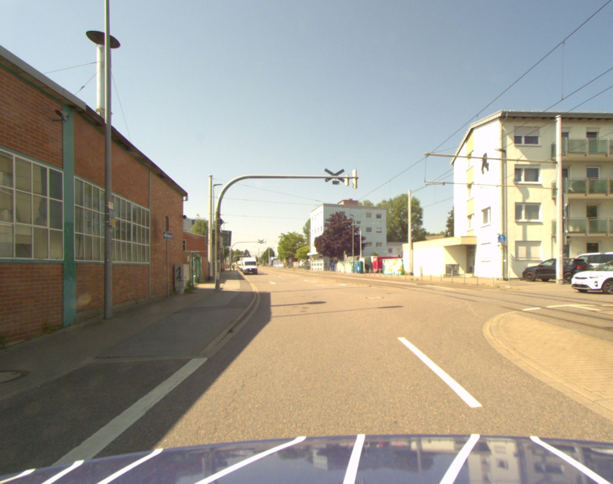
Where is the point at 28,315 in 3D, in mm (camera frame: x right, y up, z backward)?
(-5293, -1488, -7513)

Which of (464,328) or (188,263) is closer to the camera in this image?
(464,328)

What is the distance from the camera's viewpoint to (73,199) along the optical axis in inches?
351

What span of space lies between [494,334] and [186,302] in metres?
11.5

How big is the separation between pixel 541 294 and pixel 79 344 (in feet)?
56.2

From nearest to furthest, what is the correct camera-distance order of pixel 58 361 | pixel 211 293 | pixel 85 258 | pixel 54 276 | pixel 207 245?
pixel 58 361 < pixel 54 276 < pixel 85 258 < pixel 211 293 < pixel 207 245

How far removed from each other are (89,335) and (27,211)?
306cm

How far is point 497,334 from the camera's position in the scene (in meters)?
6.33

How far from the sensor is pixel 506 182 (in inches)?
872

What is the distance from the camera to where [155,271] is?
14356mm

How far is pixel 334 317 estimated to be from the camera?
991cm

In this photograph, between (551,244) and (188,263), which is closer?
(188,263)

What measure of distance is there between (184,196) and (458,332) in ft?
50.1

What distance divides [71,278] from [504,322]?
10221mm

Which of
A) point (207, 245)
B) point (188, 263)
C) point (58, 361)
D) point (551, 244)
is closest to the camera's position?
point (58, 361)

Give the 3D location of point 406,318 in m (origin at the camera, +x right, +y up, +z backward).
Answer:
(2.92, -2.19, -9.17)

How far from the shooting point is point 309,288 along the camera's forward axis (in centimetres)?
2275

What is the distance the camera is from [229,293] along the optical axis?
1836cm

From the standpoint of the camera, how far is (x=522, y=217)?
22.2 m

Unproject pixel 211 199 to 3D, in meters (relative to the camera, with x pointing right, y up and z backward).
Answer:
(-7.79, 3.57, -31.24)

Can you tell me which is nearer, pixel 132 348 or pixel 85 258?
pixel 132 348

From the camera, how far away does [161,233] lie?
15128 mm

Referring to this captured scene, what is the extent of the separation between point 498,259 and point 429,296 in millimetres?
11436
